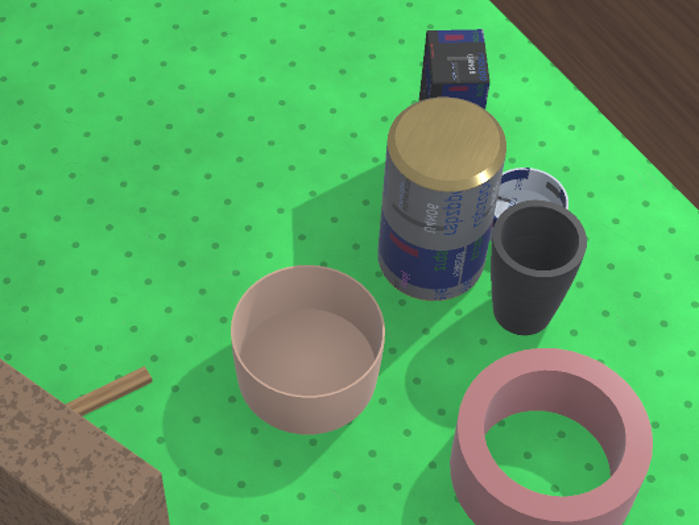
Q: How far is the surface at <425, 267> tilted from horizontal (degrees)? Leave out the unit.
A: 90
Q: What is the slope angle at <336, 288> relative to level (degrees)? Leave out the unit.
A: 88
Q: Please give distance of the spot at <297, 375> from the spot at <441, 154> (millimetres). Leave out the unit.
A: 159
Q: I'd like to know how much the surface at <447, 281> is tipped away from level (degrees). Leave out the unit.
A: 90
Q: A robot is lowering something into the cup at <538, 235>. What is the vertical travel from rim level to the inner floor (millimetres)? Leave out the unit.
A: 74
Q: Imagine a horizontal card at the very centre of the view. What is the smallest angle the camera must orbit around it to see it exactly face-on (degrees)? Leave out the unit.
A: 33
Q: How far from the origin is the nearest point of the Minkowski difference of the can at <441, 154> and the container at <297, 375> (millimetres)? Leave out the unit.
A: 34
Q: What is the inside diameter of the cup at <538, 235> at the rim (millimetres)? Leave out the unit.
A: 44
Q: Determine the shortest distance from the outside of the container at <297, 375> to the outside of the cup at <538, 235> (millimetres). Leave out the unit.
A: 69
